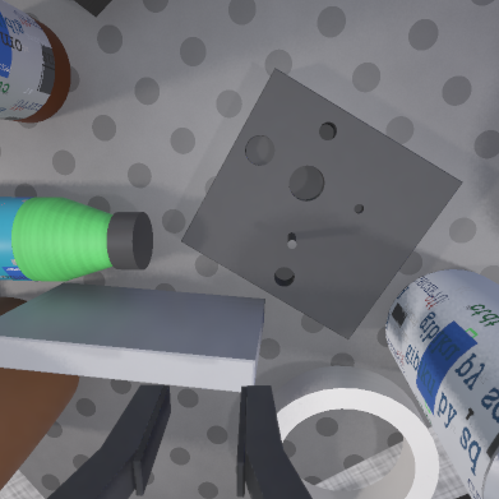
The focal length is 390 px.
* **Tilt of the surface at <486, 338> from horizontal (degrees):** 90 deg
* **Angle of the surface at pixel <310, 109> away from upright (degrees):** 90 deg
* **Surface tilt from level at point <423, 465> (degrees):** 0 deg
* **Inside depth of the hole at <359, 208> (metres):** 0.005 m
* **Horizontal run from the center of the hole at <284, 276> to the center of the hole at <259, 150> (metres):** 0.066 m
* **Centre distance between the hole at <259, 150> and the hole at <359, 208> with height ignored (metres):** 0.057 m
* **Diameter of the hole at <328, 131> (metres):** 0.008 m
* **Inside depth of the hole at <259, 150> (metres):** 0.004 m
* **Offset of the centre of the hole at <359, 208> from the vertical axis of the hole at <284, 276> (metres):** 0.051 m
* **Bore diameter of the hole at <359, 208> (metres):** 0.005 m
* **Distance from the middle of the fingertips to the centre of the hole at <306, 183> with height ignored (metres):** 0.076 m
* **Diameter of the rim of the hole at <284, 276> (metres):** 0.011 m
